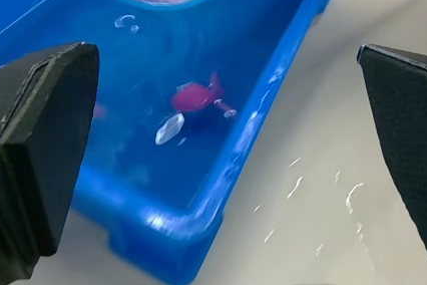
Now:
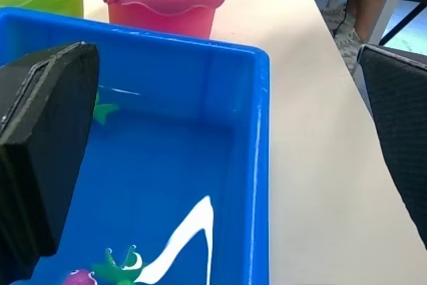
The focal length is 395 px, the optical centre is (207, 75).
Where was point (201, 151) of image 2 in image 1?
out of view
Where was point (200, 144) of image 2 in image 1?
out of view
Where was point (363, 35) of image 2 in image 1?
out of view
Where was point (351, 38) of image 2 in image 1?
out of view
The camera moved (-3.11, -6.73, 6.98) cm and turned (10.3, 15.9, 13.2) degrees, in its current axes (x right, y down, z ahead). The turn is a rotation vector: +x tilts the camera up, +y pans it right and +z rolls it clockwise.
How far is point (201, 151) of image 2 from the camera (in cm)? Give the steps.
Match in image 1: out of view, so can't triangulate
Depth ≈ 28.5 cm
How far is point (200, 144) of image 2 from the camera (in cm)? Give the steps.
Match in image 1: out of view, so can't triangulate
Depth ≈ 29.0 cm
